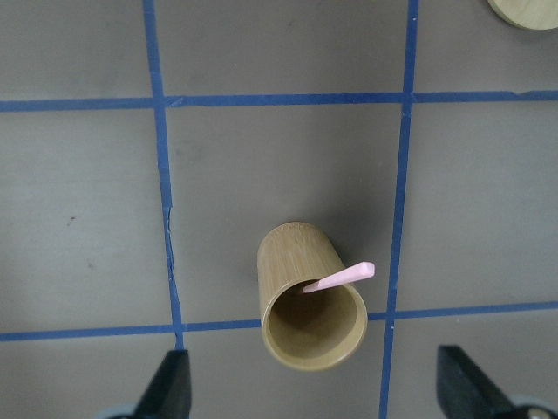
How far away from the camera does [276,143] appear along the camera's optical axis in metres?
0.394

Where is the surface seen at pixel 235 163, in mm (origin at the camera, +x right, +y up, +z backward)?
(-44, 45, -396)

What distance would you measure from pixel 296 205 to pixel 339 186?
0.158 ft

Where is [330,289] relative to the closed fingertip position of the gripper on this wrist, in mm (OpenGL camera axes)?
(35, -18, -223)

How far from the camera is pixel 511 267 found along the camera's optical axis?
453 mm

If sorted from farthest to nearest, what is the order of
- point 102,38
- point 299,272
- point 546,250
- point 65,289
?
point 546,250
point 65,289
point 102,38
point 299,272

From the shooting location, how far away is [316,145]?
1.303 ft

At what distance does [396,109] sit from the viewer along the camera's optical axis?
0.393 meters

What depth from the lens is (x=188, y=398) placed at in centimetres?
14.4

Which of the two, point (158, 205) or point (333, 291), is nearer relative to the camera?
point (333, 291)

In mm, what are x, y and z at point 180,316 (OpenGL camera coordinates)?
(-109, -116, -439)

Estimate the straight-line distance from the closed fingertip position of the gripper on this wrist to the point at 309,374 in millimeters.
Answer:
343

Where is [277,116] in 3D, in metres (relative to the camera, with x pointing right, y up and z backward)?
(-0.003, 0.089, -0.386)

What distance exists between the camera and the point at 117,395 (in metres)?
0.462

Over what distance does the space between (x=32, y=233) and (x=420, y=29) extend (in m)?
0.421

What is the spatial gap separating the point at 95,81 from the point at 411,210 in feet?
1.084

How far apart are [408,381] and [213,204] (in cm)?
31.6

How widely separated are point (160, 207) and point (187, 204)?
0.027 metres

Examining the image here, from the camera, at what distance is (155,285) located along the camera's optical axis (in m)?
0.426

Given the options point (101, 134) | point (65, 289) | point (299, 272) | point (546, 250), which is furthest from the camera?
point (546, 250)

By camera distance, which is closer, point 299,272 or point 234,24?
point 299,272

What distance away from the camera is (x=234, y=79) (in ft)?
1.227

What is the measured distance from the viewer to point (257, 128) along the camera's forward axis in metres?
0.388

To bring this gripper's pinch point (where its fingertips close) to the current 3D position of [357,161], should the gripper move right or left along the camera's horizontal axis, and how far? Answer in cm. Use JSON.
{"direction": "right", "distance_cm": 6.4}

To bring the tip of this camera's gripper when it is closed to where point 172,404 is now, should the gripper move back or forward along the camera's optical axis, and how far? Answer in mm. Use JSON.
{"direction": "back", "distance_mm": 39}

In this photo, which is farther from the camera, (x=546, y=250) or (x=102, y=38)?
(x=546, y=250)

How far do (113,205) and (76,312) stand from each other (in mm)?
127
